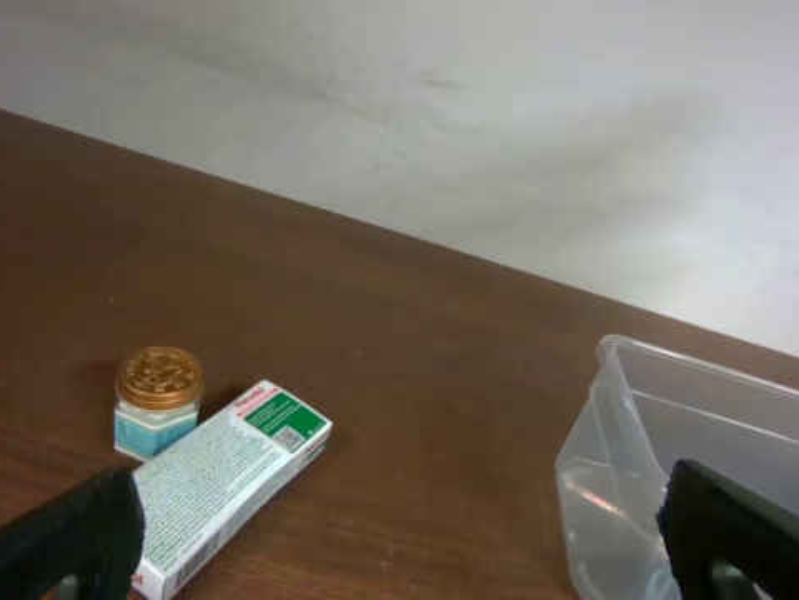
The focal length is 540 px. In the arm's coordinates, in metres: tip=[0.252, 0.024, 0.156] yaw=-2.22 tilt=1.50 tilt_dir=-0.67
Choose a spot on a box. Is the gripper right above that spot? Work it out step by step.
Box: at (208, 482)
Spot straight below the gripper: below the picture
Offset right in the picture ≈ -0.054 m
Offset up in the picture ≈ 0.106 m
Picture right, in the arm's axes = (cos(yaw), sin(yaw)) = (cos(-2.22), sin(-2.22)) = (-0.605, -0.797)
Picture up, in the arm's axes = (-sin(yaw), cos(yaw)) = (0.797, -0.605)
Move = offset right × picture right + offset up × picture up = -0.054 × (-0.605, -0.797) + 0.106 × (0.797, -0.605) = (0.117, -0.021) m
Goal = tip + move = (0.252, 0.024) + (0.117, -0.021) = (0.369, 0.003) m
Distance to move = √(0.117² + (-0.021)²) = 0.119 m
Lined up (within 0.02 m)? 0.119 ≥ 0.02, so no
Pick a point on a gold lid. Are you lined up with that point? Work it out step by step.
Gold lid: at (160, 372)
Spot straight below the gripper: below the picture
Offset right in the picture ≈ -0.093 m
Offset up in the picture ≈ 0.147 m
Picture right, in the arm's axes = (cos(yaw), sin(yaw)) = (cos(-2.22), sin(-2.22)) = (-0.605, -0.797)
Picture up, in the arm's axes = (-sin(yaw), cos(yaw)) = (0.797, -0.605)
Move = offset right × picture right + offset up × picture up = -0.093 × (-0.605, -0.797) + 0.147 × (0.797, -0.605) = (0.173, -0.015) m
Goal = tip + move = (0.252, 0.024) + (0.173, -0.015) = (0.425, 0.009) m
Distance to move = √(0.173² + (-0.015)²) = 0.174 m
Lined up (within 0.02 m)? 0.174 ≥ 0.02, so no
